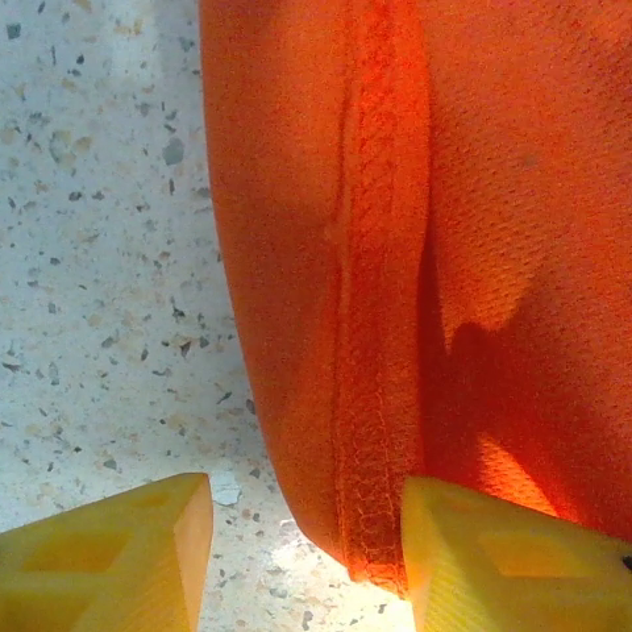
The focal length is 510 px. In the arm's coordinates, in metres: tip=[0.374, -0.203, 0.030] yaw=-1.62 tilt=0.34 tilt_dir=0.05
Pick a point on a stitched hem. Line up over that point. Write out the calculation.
Stitched hem: at (377, 329)
Going straight down, the gripper lands at: (304, 499)
Error right in the picture ≈ 0.011 m
Error up in the picture ≈ 0.033 m
Picture right, in the arm's axes = (cos(yaw), sin(yaw)) = (cos(-1.62), sin(-1.62)) = (-0.049, -0.999)
Picture up, in the arm's axes = (-sin(yaw), cos(yaw)) = (0.999, -0.049)
Move = error right · picture right + error up · picture up = 0.011 · (-0.049, -0.999) + 0.033 · (0.999, -0.049) = (0.032, -0.013) m
Goal = tip + move = (0.374, -0.203) + (0.032, -0.013) = (0.406, -0.216) m
Distance to move = √(0.032² + (-0.013)²) = 0.035 m
Lined up before the move (within 0.02 m)? 0.035 ≥ 0.02, so no
